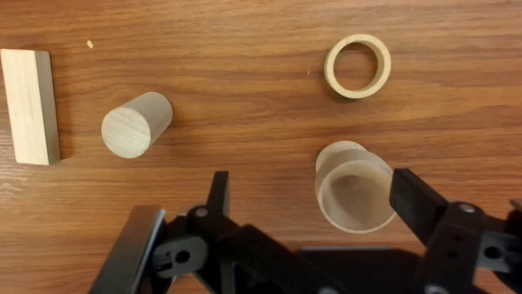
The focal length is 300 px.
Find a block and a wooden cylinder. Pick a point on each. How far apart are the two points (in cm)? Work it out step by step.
Block: at (26, 63), depth ≈ 23.2 cm
Wooden cylinder: at (136, 121), depth ≈ 18.2 cm
Gap in the image plane ≈ 11.7 cm
Depth gap = 23.2 - 18.2 = 5.0 cm
Total distance = √(gap in the image plane² + depth gap²) = √(11.7² + 5.0²) = 12.7 cm
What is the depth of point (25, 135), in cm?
24.7
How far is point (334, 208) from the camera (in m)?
0.197
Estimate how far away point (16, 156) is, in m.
0.253
